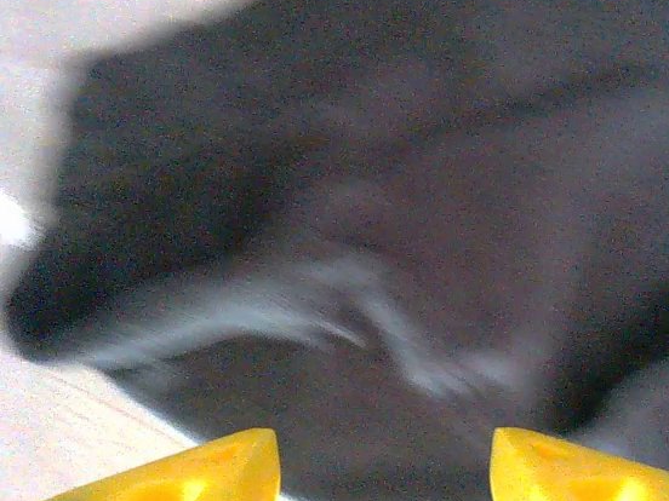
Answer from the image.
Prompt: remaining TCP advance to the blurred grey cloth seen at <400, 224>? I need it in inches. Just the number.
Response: 1.9

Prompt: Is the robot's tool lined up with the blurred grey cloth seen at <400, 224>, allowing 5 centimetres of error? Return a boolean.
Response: true

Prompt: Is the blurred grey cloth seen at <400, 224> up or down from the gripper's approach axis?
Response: up

